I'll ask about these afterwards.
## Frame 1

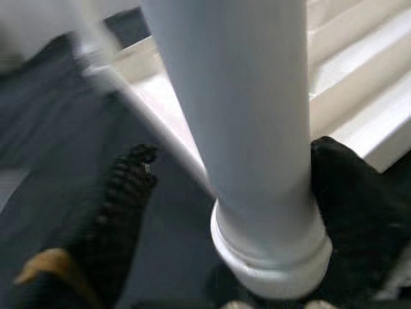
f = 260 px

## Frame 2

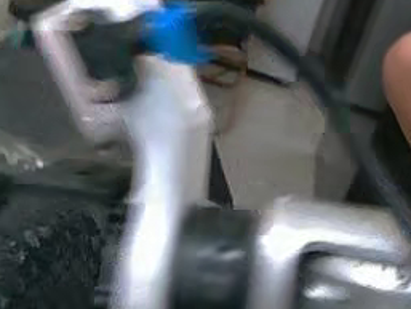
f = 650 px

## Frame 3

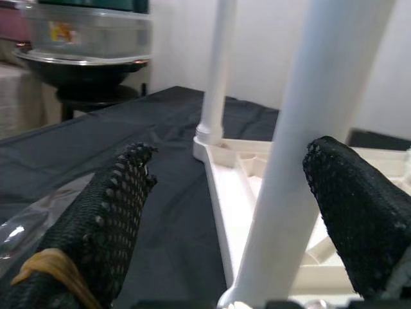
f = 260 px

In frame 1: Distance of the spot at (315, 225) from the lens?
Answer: About 88 mm.
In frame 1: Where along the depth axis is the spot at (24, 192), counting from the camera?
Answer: The spot at (24, 192) sits about 264 mm away.
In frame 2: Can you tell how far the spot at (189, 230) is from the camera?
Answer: Close to 180 mm.
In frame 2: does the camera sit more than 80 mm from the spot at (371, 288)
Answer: Yes
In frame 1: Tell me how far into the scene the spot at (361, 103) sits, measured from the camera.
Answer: Roughly 204 mm.
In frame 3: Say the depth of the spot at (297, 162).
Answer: Estimated at 109 mm.
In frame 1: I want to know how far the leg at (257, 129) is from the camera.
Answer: The leg at (257, 129) sits about 63 mm away.
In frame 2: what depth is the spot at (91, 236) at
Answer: Roughly 101 mm from the viewpoint.
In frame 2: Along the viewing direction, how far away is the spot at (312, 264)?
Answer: It's about 171 mm away.
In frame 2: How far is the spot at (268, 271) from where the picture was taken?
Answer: It's about 170 mm away.
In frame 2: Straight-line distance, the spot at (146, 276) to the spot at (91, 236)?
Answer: They're about 75 mm apart.
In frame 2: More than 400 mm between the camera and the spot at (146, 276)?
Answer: No
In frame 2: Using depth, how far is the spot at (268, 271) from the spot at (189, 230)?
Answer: Around 25 mm, point to point.
